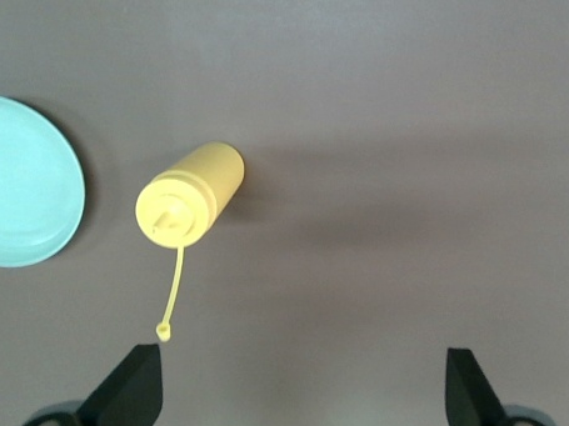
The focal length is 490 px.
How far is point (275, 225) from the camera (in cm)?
58.0
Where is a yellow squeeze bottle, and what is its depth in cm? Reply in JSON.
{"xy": [183, 201], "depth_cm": 39.7}
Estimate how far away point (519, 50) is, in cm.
53.0
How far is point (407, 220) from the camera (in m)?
0.579
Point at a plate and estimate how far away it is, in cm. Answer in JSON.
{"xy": [10, 180], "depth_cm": 55.8}
